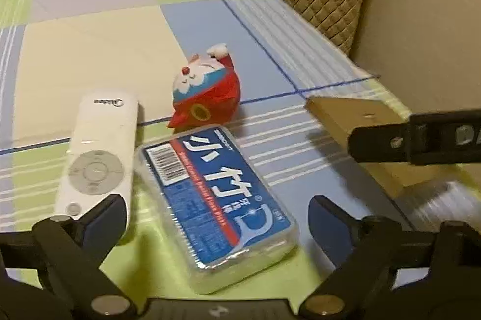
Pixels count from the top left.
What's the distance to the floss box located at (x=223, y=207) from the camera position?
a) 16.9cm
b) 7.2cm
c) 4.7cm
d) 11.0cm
a
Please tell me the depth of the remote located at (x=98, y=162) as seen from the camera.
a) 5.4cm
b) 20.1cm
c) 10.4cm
b
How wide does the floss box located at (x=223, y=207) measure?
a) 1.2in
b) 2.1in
b
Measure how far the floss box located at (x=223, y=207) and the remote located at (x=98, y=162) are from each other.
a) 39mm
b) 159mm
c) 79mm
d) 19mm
c
